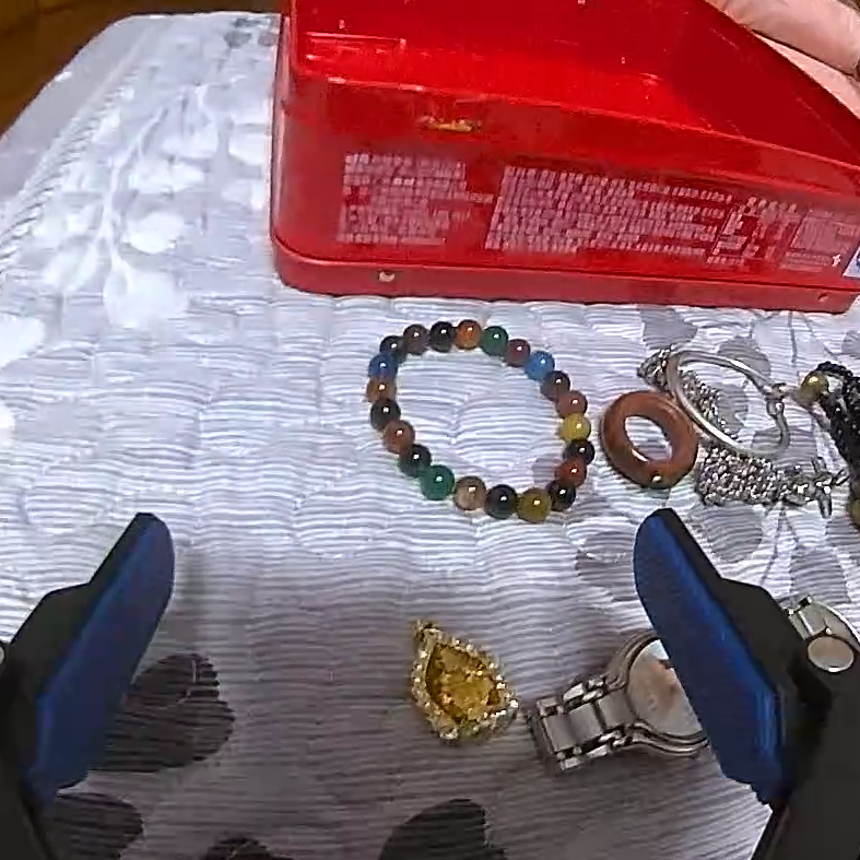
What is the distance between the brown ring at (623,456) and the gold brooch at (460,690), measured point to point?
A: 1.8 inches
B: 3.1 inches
B
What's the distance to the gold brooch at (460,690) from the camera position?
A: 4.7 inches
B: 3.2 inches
A
